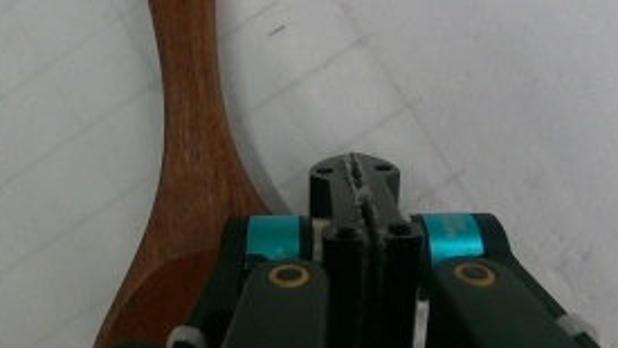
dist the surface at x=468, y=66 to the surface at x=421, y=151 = 2cm
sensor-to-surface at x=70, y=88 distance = 12cm
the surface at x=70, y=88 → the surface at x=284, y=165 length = 6cm
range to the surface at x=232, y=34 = 12cm
